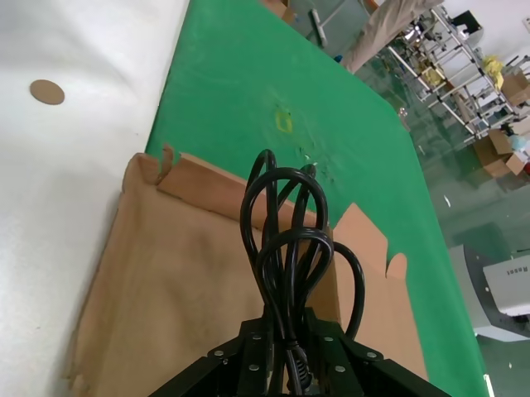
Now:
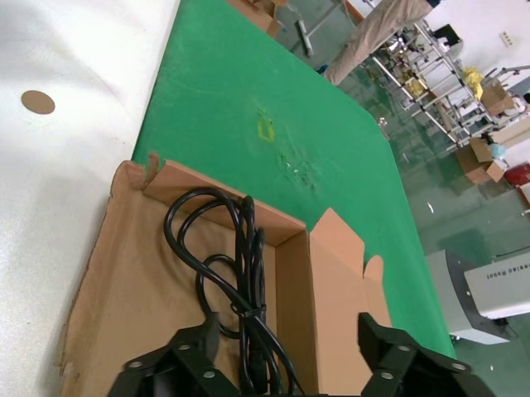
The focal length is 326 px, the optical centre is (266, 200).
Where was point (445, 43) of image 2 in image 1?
[464, 31]
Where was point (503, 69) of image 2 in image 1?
[526, 56]
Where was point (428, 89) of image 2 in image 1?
[446, 79]
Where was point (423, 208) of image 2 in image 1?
[440, 202]
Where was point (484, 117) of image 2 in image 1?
[503, 108]
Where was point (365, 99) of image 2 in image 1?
[380, 90]
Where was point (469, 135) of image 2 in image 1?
[487, 126]
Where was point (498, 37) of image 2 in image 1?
[520, 23]
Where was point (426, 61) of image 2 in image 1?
[443, 50]
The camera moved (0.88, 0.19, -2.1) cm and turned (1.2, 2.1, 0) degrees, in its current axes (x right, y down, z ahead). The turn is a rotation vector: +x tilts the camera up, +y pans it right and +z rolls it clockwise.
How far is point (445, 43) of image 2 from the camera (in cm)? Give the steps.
In image 1: (464, 31)
Lens distortion: small
Corrected for the turn = (464, 31) rotated by (-1.2, -2.1, 0) degrees = (446, 43)
Shift in x = 446 − 445 = 1 px, too small to triangulate
Depth by eye ≈ 384.9 cm
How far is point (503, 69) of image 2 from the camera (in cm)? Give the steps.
In image 1: (526, 56)
Lens distortion: small
Corrected for the turn = (526, 56) rotated by (-1.2, -2.1, 0) degrees = (505, 68)
Shift in x = 505 − 503 = 2 px, too small to triangulate
Depth by eye ≈ 458.6 cm
